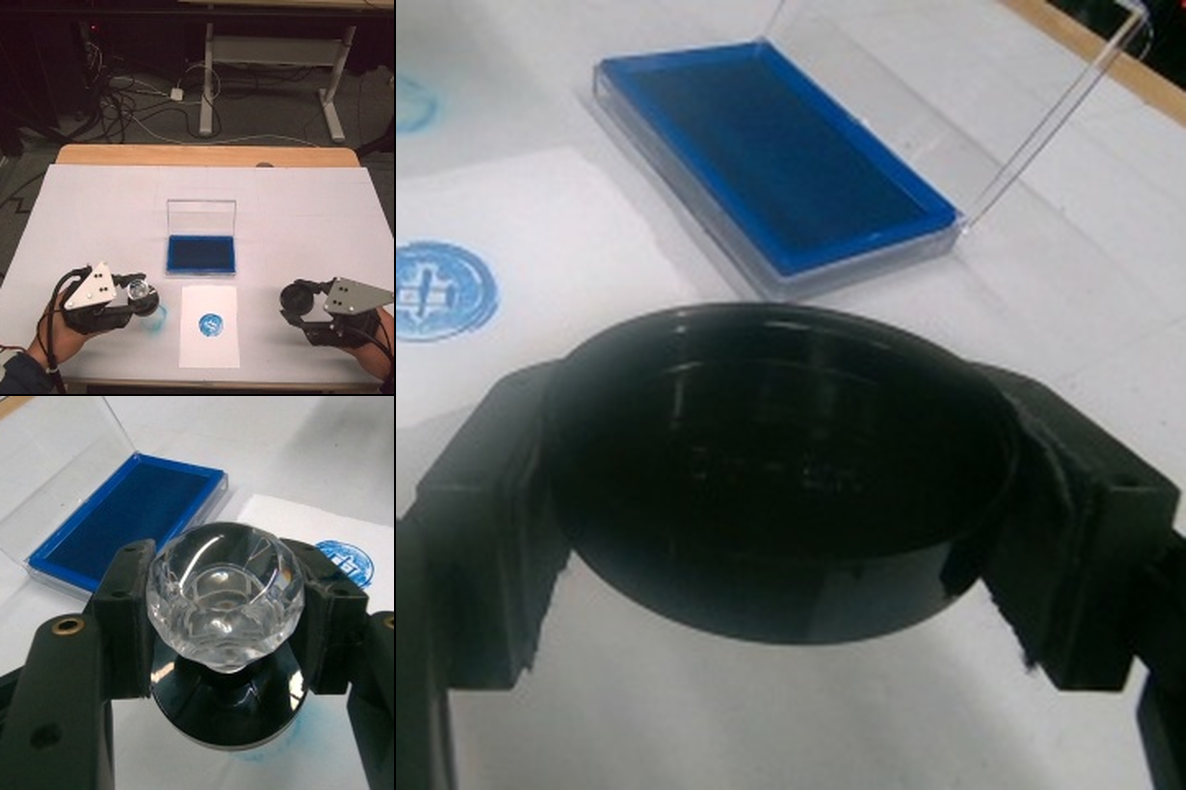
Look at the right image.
The z-distance from the camera to the black cap at (782,472) is 10.7 centimeters.
Pixel (1033,173) and the black cap at (782,472) sit about 28.5 centimeters from each other.
The vector from pixel (732,731) to pixel (469,189) has a length of 19.5 centimeters.
How much farther pixel (469,189) is than pixel (730,419) from the camera: 12.1 centimeters.
The 3D distance between pixel (1141,176) and pixel (854,189) comes to 17.7 centimeters.
The scene depth at pixel (1141,176) is 36.8 centimeters.
Checking pixel (1033,173) against pixel (854,189), the one with less depth is pixel (854,189).
Judging by eye, pixel (437,123) is 25.5 centimeters from the camera.
